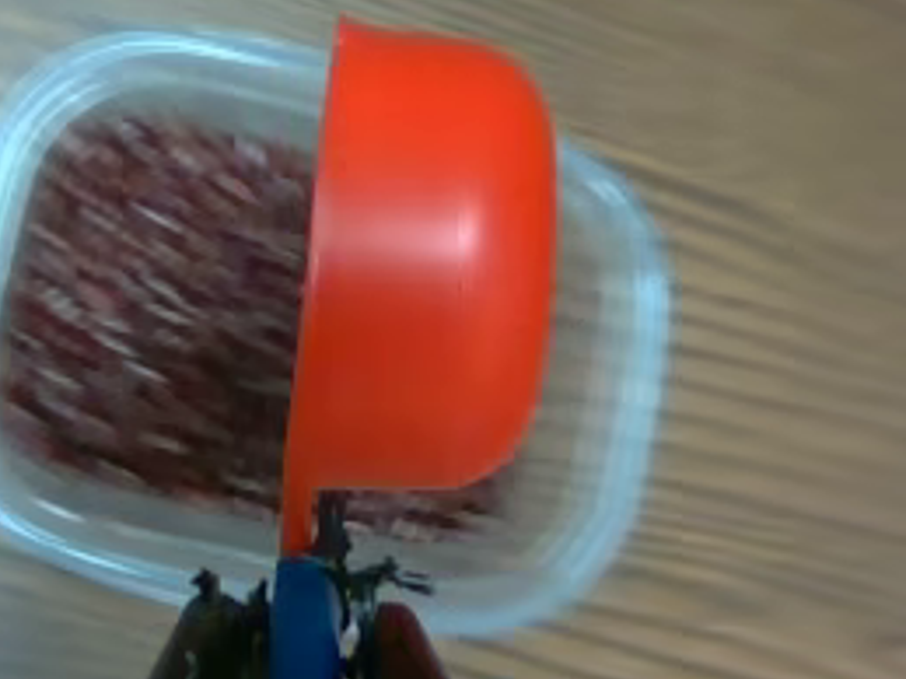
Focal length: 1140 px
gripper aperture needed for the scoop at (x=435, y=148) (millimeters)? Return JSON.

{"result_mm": 29}

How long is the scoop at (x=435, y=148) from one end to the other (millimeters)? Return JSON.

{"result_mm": 55}

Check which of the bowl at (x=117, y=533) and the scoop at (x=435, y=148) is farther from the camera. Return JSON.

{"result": "bowl"}

